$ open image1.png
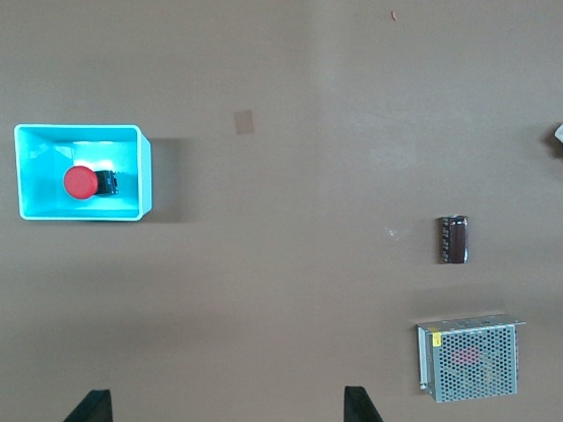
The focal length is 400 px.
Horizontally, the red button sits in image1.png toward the left.
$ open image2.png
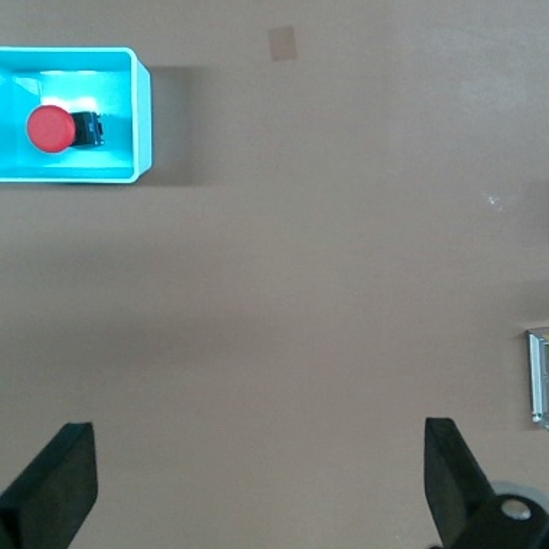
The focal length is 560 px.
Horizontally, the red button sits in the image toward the left.
